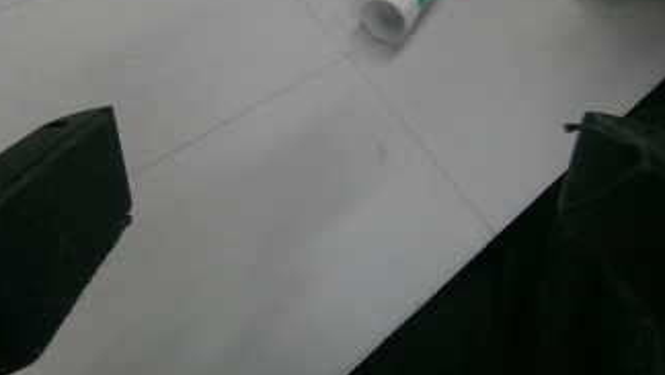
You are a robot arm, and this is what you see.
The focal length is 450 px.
- Depth check: is the spot at pixel (421,78) in front of the spot at pixel (3,58) from the camera's point of view? Reply YES or NO.
- NO.
- How far off is the spot at pixel (298,171) from whoever took this picture? Reply in plain English.
- The spot at pixel (298,171) has a depth from the camera of 0.186m.
- Find the distance between the spot at pixel (522,87) and the camera. Reply in plain English.
- Relative to the camera, the spot at pixel (522,87) sits at a depth of 0.235m.
- Depth estimate for the spot at pixel (345,105), please. Reply in plain English.
- Looking through the camera, the spot at pixel (345,105) is about 0.203m away.
